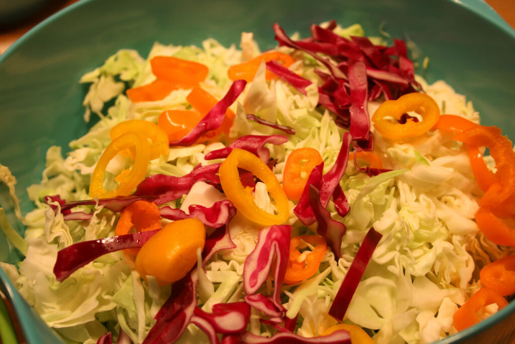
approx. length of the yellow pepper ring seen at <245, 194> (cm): 4
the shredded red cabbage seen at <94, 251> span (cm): 5
